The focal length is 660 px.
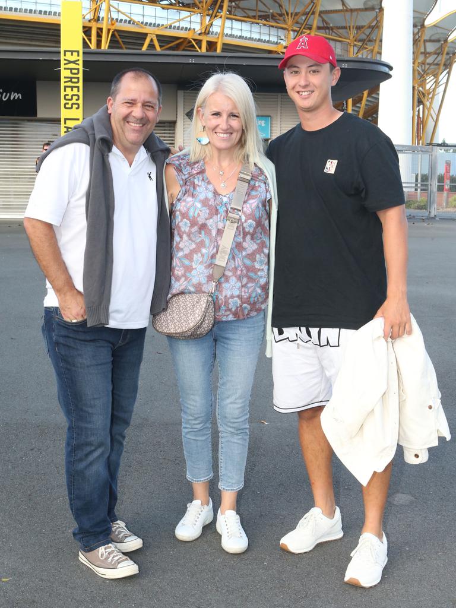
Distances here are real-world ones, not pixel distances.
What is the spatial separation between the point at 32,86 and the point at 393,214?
2419 cm

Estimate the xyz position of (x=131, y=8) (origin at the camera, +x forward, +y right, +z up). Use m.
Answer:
(31.23, -4.54, 13.91)

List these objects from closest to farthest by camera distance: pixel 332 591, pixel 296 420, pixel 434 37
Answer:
pixel 332 591 → pixel 296 420 → pixel 434 37

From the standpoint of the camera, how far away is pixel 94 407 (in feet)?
9.04

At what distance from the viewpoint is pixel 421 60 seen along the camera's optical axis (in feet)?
172

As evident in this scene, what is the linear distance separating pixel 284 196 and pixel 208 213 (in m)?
0.36

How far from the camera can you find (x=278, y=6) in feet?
134

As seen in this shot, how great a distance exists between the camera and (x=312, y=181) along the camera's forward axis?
2877mm

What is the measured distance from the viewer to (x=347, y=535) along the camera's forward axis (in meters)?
3.19

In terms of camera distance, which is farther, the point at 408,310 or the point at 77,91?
the point at 77,91

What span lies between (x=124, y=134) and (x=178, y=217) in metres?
0.42

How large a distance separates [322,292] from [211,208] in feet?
2.05

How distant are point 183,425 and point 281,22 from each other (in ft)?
133

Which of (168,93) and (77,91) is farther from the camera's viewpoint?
(168,93)

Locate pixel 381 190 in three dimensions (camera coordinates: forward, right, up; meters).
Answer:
(2.75, 0.64, 0.47)

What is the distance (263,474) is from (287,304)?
50.6 inches

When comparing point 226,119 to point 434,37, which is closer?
point 226,119

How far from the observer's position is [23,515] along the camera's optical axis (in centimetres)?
334

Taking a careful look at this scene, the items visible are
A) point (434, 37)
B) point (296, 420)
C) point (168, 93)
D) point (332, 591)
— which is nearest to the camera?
point (332, 591)

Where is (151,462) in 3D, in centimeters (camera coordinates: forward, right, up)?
(403, -46, -96)

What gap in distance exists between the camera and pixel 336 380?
9.25ft

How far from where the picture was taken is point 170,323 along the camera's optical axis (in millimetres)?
2947

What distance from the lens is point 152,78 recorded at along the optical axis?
2.84 meters
